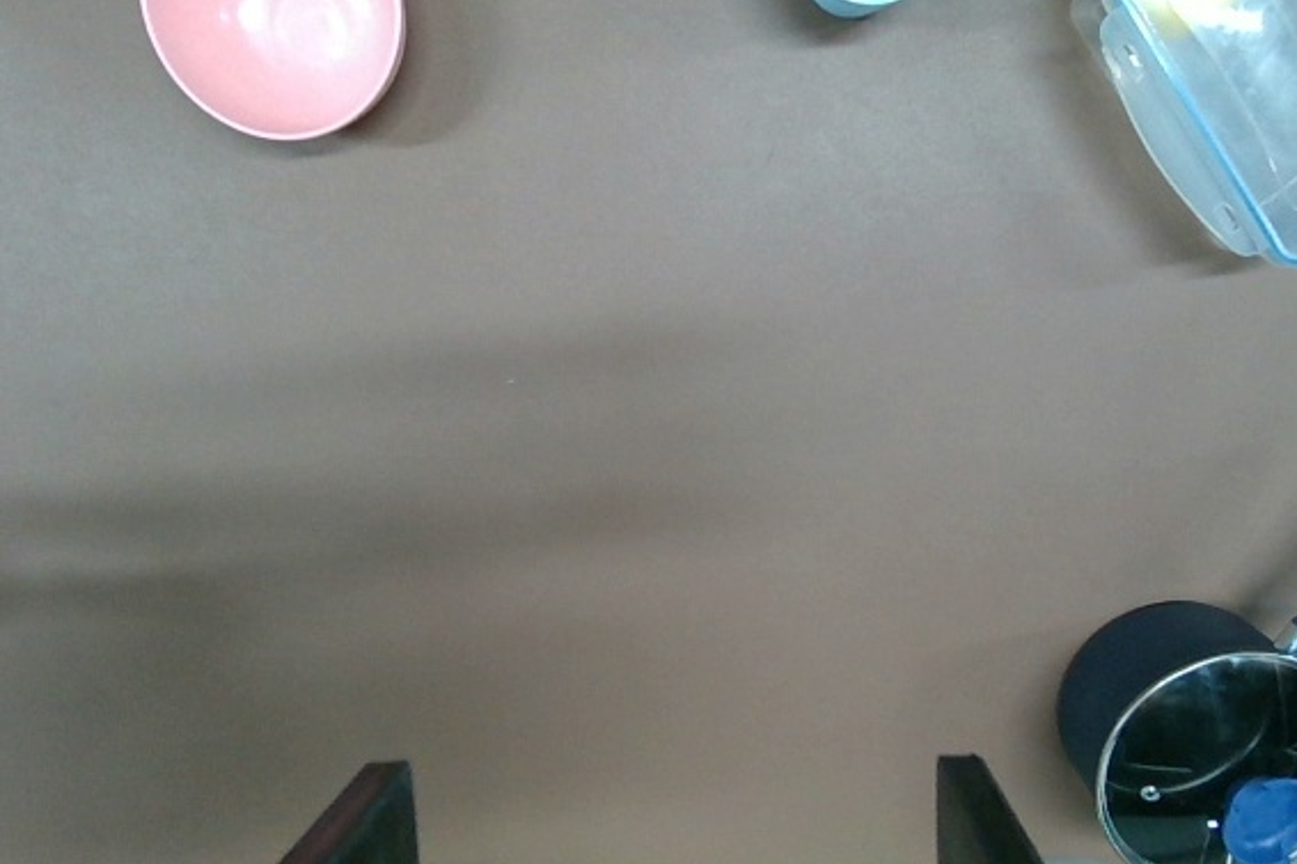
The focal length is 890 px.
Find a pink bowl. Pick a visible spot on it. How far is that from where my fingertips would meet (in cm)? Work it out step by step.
Where the fingertips would meet: pixel (680, 768), depth ~ 16.4 cm
Pink bowl: pixel (269, 8), depth ~ 49.8 cm
Forward = object depth - fingertip depth = 49.8 - 16.4 = 33.4 cm
Right of the fingertips ~ -25.6 cm
Down from the fingertips ~ -30.8 cm
Straight-line distance = sqrt(forward**2 + right**2 + down**2) = sqrt(33.4**2 + (-25.6)**2 + (-30.8)**2) = 52.1 cm
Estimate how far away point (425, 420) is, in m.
0.571
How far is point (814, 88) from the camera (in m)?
0.528
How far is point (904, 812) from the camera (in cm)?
64.8
